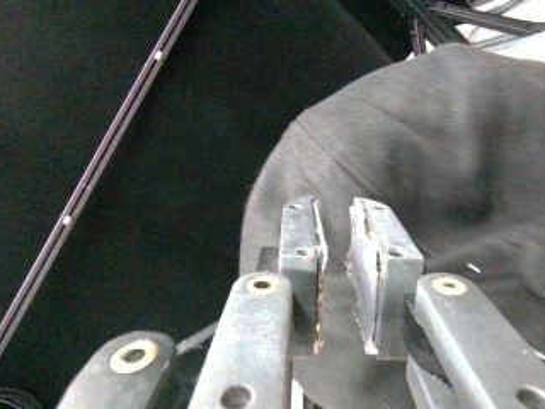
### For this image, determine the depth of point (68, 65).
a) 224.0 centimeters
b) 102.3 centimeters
b) 102.3 centimeters

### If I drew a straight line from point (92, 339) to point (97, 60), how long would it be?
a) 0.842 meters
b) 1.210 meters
a) 0.842 meters

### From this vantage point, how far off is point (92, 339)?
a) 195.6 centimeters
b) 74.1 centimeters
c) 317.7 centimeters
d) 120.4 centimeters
d) 120.4 centimeters

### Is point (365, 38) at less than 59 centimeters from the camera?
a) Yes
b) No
b) No

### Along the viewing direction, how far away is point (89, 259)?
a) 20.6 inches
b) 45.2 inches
b) 45.2 inches

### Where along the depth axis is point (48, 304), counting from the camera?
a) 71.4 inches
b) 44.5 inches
b) 44.5 inches

